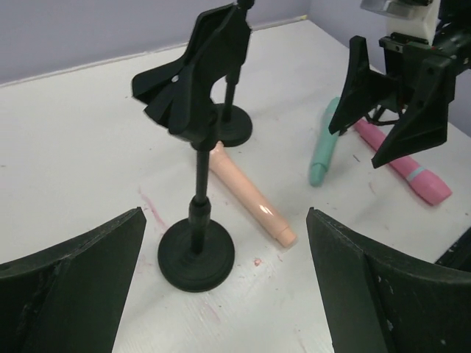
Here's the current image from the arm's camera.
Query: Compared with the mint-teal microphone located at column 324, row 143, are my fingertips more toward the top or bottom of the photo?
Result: bottom
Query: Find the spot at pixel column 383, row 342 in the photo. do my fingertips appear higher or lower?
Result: higher
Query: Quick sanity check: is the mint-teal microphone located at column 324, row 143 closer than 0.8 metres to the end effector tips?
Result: yes
